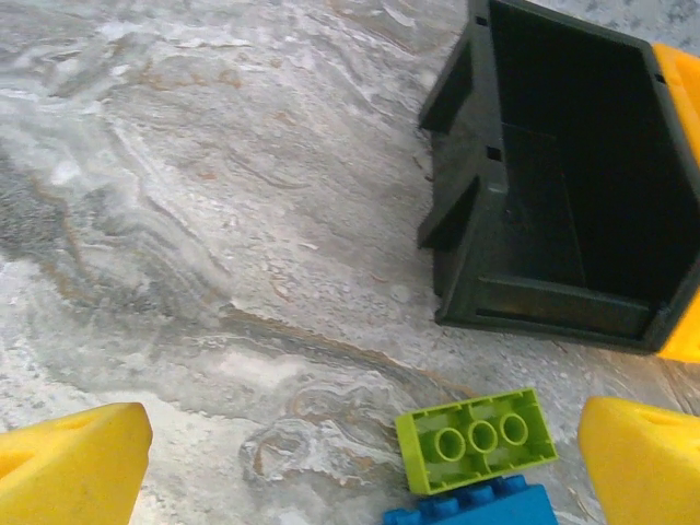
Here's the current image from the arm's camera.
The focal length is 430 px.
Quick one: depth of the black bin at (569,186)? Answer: Estimated at 0.29 m.
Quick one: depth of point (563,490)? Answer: Estimated at 0.20 m.
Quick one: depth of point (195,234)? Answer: Estimated at 0.21 m.
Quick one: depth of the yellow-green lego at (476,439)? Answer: Estimated at 0.19 m.
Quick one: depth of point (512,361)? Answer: Estimated at 0.23 m.
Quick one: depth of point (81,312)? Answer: Estimated at 0.18 m.
